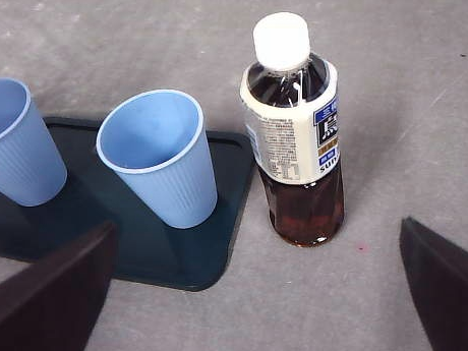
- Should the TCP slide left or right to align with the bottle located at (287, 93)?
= right
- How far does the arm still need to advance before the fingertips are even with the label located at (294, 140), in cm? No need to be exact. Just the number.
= 15
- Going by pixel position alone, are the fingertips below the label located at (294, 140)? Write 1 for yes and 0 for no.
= 1
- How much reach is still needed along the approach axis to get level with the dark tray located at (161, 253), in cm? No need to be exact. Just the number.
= 22
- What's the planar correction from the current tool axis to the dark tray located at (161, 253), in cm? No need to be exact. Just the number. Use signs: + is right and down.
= [-8, 17]
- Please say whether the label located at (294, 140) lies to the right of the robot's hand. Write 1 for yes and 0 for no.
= 1
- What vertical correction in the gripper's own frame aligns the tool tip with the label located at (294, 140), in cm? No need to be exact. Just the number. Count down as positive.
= 4
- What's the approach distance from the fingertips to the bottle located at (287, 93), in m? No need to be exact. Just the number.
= 0.15
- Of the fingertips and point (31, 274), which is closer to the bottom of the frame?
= point (31, 274)
